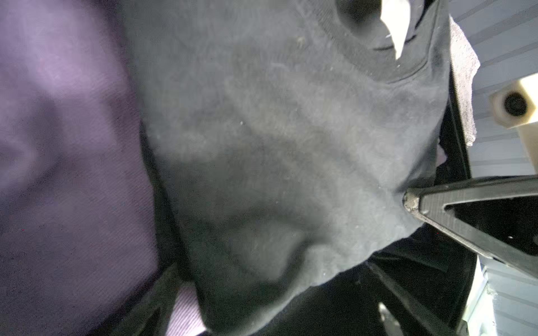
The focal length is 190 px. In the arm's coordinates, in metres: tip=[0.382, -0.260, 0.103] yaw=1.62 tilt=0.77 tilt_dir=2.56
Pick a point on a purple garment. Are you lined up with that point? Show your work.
Purple garment: at (79, 250)
Going straight down, the gripper lands at: (267, 277)
Gap right in the picture ≈ -0.076 m
Gap up in the picture ≈ 0.018 m
Picture right, in the arm's axes = (cos(yaw), sin(yaw)) = (cos(1.62), sin(1.62)) = (-0.049, 0.999)
Picture up, in the arm's axes = (-sin(yaw), cos(yaw)) = (-0.999, -0.049)
Move = gap right × picture right + gap up × picture up = -0.076 × (-0.049, 0.999) + 0.018 × (-0.999, -0.049) = (-0.014, -0.077) m
New position = tip + move = (0.382, -0.260) + (-0.014, -0.077) = (0.368, -0.337) m
Length of the move = √((-0.014)² + (-0.077)²) = 0.078 m
Lined up (within 0.02 m)? 0.078 ≥ 0.02, so no
